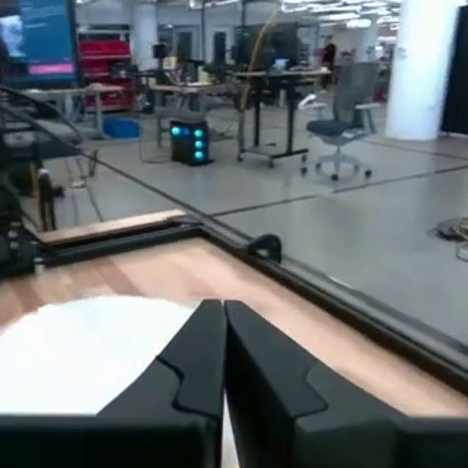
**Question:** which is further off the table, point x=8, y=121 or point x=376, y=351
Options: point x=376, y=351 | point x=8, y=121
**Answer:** point x=8, y=121

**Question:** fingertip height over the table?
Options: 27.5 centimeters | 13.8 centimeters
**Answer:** 27.5 centimeters

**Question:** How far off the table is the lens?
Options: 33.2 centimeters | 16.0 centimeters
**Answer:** 33.2 centimeters

